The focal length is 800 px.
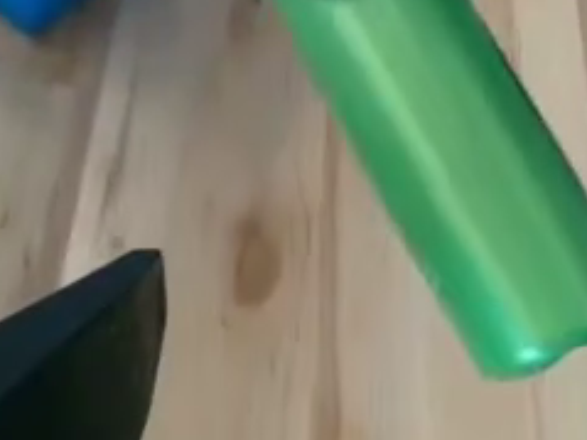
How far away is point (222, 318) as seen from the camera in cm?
27.9

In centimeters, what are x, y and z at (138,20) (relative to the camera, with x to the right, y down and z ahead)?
(-6.2, -8.0, 31.8)

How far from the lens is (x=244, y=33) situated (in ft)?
1.082

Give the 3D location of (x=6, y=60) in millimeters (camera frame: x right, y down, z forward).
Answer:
(-105, -59, 294)

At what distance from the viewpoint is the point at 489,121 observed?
11.2 centimetres

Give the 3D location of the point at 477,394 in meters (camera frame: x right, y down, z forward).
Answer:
(0.068, 0.064, 0.294)

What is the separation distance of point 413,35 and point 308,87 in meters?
0.216

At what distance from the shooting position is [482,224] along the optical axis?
4.37 inches

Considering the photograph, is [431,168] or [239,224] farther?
[239,224]

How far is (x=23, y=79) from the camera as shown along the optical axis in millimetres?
293

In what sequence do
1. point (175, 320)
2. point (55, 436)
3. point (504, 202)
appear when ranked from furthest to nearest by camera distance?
point (175, 320)
point (504, 202)
point (55, 436)

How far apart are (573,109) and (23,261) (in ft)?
0.824

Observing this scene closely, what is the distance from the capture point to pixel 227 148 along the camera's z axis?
1.002ft

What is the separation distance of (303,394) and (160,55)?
0.465 feet

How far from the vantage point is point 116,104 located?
0.982 ft

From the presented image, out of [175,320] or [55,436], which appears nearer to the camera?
[55,436]

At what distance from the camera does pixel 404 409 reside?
0.933ft

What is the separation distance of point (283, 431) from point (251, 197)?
85 mm

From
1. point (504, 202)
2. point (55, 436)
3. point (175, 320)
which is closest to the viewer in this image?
point (55, 436)

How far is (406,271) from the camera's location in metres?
0.306

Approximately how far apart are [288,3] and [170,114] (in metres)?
0.189

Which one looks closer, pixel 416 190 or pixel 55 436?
pixel 55 436

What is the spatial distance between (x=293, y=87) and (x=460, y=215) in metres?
0.221
